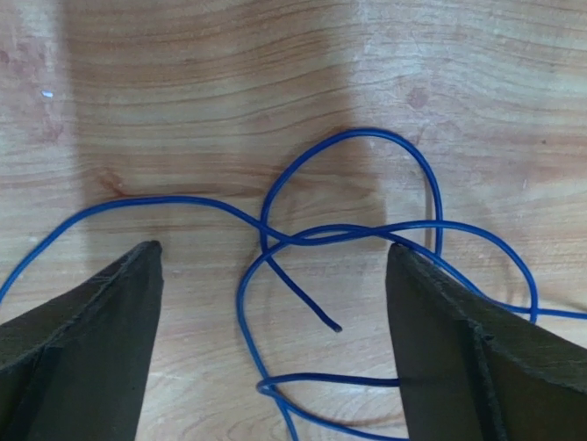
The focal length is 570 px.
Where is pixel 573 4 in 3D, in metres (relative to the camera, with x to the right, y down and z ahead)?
(0.066, -0.051, 0.132)

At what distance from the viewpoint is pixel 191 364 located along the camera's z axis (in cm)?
17.2

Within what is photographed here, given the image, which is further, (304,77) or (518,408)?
(304,77)

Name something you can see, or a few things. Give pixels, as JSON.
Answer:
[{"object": "blue wire", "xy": [362, 132]}]

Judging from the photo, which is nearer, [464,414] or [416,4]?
[464,414]

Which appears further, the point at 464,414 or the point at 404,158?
the point at 404,158

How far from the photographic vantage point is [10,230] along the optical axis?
144mm

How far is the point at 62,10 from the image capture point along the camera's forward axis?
0.393ft

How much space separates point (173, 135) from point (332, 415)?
10.8 centimetres

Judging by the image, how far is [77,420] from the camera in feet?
0.291

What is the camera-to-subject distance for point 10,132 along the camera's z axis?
0.131 meters

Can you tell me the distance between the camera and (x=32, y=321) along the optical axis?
0.092m

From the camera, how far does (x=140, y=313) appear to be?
0.415 feet

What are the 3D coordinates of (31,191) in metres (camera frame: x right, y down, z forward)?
(-0.065, -0.007, 0.139)

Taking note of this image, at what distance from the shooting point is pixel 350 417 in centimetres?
19.1

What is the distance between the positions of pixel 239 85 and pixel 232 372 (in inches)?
3.52

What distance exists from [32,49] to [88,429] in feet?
0.268

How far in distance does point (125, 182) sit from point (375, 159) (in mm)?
64
